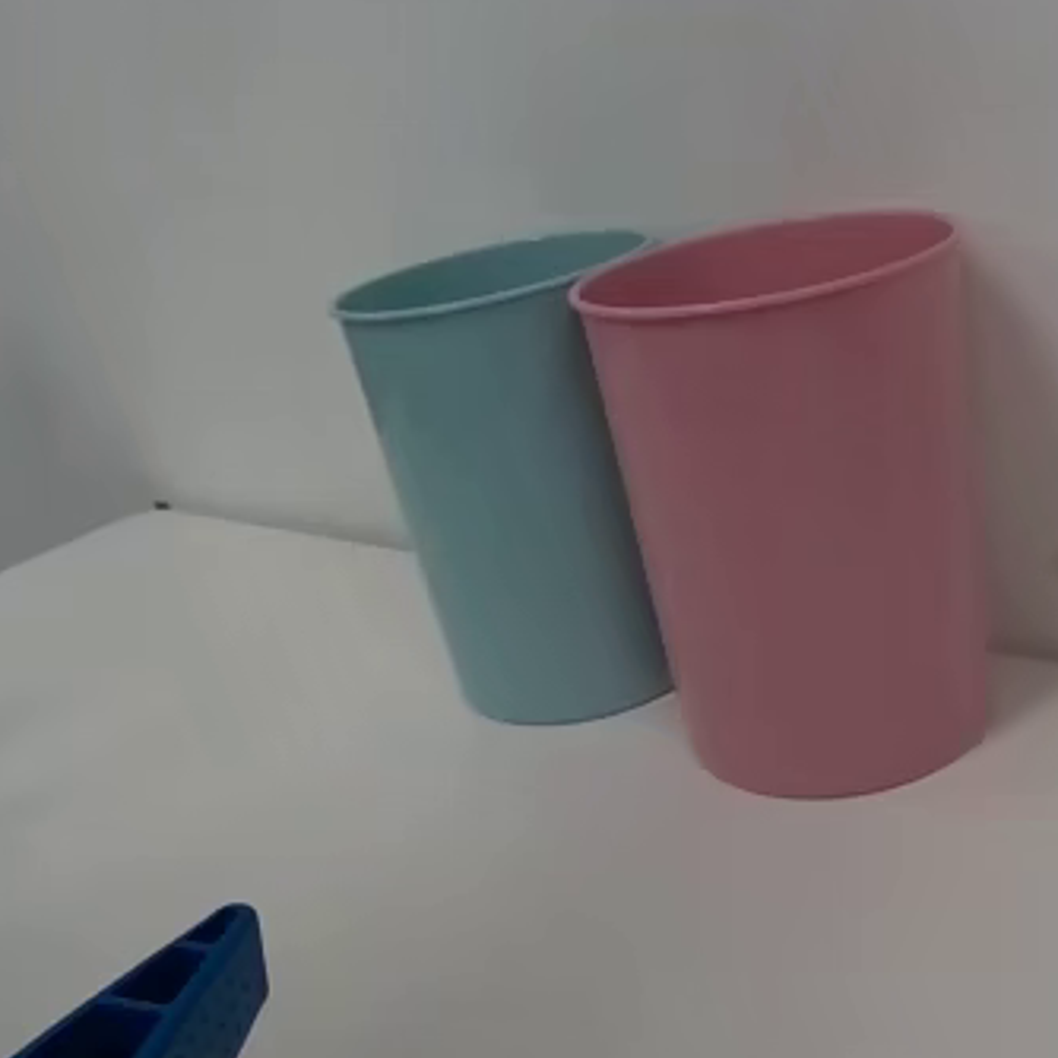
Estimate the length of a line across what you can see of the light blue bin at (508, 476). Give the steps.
True size ~ 26.2 cm
Edges: (488, 249), (512, 724)
Apparent size = sqrt((512 - 488)**2 + (724 - 249)**2) = 476 px
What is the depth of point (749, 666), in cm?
52.3
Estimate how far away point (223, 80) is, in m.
0.819
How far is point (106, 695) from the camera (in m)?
0.775
